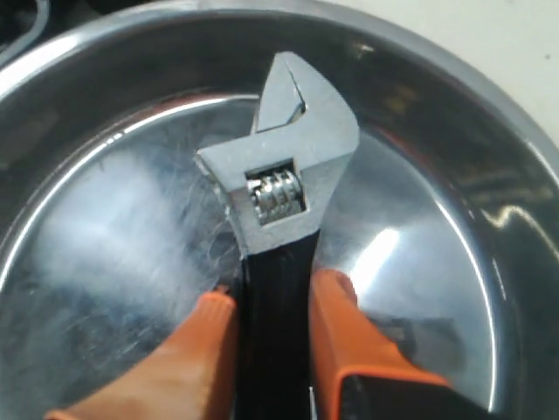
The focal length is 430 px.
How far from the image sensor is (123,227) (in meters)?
0.17

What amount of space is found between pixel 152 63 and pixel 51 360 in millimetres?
114

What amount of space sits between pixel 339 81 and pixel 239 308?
0.09 m

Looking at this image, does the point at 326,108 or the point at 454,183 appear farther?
the point at 454,183

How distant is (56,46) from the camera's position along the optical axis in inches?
5.49

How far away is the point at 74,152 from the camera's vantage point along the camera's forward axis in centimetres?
16.7

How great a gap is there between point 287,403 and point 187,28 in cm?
12.0

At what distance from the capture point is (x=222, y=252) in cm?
16.7

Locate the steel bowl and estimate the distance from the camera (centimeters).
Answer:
(104, 219), 16.8 centimeters

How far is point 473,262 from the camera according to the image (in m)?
0.17

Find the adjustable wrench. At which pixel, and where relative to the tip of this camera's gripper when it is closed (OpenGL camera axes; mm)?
(284, 175), offset (2, 37, -3)

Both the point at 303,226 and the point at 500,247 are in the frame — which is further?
the point at 500,247

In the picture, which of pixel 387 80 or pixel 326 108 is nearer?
pixel 326 108

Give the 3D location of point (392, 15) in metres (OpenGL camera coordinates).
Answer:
(0.049, 0.075, -0.184)

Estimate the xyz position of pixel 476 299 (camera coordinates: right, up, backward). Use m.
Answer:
(0.075, -0.041, -0.164)

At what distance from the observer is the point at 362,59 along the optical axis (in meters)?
0.15

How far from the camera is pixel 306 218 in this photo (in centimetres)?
12.4

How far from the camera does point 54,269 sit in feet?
0.54

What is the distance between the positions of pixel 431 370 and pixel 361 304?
0.111 feet
